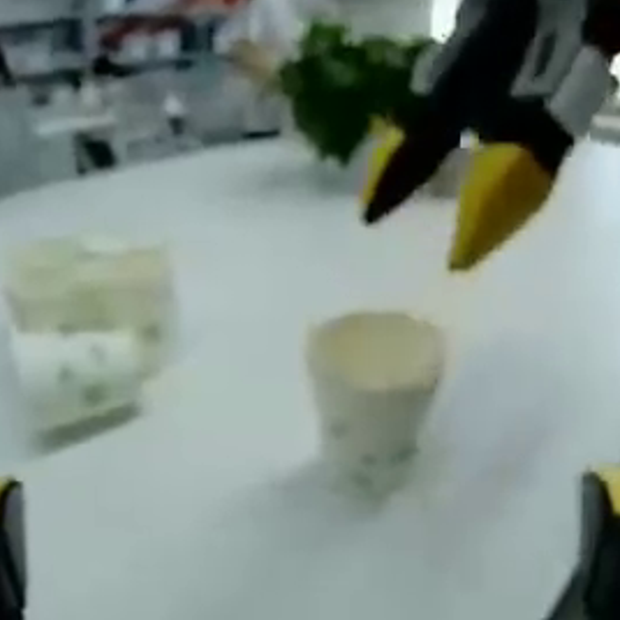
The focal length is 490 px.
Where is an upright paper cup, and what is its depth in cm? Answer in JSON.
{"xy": [373, 392], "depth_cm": 21.5}
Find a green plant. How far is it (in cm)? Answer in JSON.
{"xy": [345, 91], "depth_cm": 75.4}
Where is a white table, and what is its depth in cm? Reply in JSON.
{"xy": [193, 607], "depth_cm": 19.2}
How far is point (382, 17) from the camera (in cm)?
586.6
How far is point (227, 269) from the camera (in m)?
0.56
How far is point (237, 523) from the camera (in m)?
0.24
